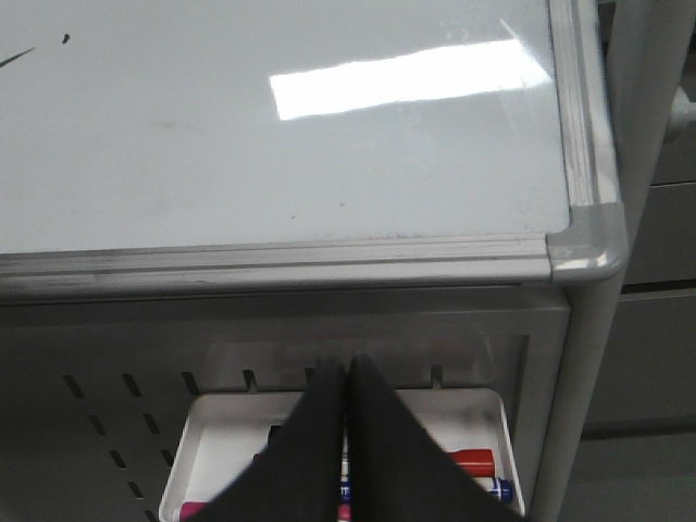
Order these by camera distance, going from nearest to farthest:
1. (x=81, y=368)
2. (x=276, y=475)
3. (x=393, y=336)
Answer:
1. (x=276, y=475)
2. (x=393, y=336)
3. (x=81, y=368)

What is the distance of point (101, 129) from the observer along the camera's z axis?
0.815 ft

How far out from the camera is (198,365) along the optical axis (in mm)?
338

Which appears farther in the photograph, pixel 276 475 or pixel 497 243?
pixel 497 243

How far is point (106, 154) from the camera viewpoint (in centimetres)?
24.6

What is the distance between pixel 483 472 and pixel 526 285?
145mm

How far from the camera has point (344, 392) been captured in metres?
0.095

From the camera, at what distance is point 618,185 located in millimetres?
222

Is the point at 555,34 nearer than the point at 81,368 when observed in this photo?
Yes

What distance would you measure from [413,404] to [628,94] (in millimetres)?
221

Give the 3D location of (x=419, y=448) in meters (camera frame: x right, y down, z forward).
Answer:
(0.010, 0.028, 0.077)

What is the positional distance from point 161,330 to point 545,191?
8.80 inches

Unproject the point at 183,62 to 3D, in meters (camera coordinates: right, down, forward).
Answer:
(-0.079, -0.088, 0.251)

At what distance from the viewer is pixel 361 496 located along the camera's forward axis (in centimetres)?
6.9

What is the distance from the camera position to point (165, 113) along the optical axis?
0.247 meters

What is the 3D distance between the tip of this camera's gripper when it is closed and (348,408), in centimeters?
2.6

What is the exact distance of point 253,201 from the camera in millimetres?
236

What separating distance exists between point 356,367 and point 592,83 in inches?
7.36

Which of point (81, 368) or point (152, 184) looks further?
point (81, 368)

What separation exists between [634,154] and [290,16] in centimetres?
16.4

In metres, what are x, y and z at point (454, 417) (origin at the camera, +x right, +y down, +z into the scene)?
(0.065, 0.108, 0.344)

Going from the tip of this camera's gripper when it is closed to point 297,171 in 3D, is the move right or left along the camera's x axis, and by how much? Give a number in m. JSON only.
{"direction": "left", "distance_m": 0.025}

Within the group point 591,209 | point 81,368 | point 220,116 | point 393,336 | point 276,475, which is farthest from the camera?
point 81,368

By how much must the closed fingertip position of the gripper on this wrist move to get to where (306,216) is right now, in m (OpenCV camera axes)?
(-0.021, -0.046, 0.116)

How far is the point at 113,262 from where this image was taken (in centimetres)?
23.5

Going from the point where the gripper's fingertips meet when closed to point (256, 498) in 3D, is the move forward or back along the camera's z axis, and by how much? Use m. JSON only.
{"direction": "back", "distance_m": 0.052}

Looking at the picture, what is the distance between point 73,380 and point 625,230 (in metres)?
0.333
